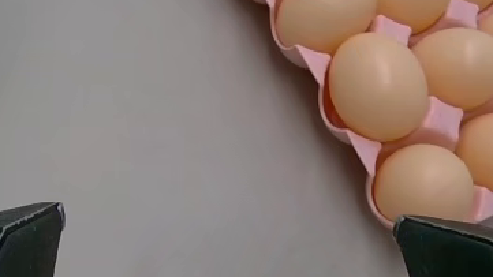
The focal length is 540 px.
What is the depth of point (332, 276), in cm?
23.4
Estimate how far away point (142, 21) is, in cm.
27.8
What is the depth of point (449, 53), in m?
0.242
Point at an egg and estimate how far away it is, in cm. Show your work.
Pixel: (378, 89)
Endpoints: (364, 34), (390, 139)
Apparent span = √((390 − 364)² + (139 − 34)²) = 108 px
Real span ≈ 4.7 cm
Depth = focal length × real span / apparent span = 540 × 4.7 / 108 = 23.5 cm
